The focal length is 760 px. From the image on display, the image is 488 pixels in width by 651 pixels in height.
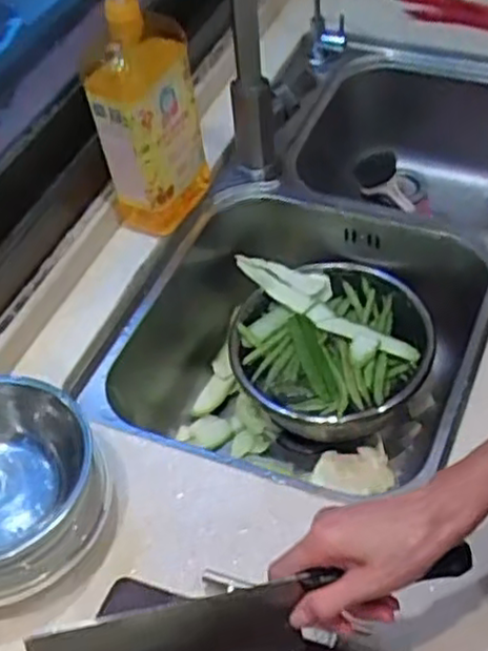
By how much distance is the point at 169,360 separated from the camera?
1067mm

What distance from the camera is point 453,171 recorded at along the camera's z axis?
124.6 cm

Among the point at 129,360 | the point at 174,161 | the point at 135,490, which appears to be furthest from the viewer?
the point at 129,360

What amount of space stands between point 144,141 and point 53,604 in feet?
1.595

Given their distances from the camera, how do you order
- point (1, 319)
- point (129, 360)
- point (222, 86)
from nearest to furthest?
point (1, 319) → point (129, 360) → point (222, 86)

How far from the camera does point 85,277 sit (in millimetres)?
919

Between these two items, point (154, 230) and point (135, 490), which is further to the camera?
point (154, 230)

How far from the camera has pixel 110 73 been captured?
2.702 feet

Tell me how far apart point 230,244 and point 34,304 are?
0.326 metres

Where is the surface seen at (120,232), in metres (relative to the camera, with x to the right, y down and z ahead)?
(-0.151, -0.111, 0.964)

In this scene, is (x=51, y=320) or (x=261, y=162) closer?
(x=51, y=320)

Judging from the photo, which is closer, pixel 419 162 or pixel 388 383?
pixel 388 383

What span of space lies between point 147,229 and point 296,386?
0.272 meters

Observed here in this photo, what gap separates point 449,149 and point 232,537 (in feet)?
2.635

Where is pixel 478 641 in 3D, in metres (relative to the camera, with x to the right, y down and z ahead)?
(0.193, 0.259, 0.586)

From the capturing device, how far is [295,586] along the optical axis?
0.479 metres

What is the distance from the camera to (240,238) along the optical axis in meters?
1.094

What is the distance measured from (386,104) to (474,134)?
14.8 cm

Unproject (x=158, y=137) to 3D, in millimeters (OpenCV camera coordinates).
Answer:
(-92, -202, 863)

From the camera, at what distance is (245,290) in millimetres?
1150

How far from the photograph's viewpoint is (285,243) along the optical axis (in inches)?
45.21

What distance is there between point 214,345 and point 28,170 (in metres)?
0.352

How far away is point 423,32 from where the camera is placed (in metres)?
1.235
